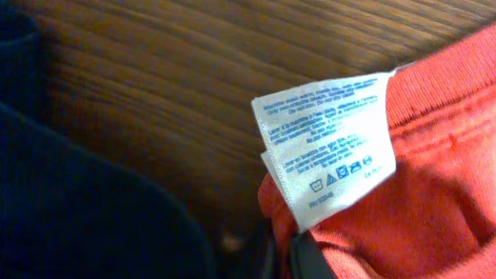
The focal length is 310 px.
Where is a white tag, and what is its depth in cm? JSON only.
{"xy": [327, 157], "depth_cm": 9.1}
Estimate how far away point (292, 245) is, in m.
0.07
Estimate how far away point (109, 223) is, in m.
0.09
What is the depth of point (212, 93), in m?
0.10
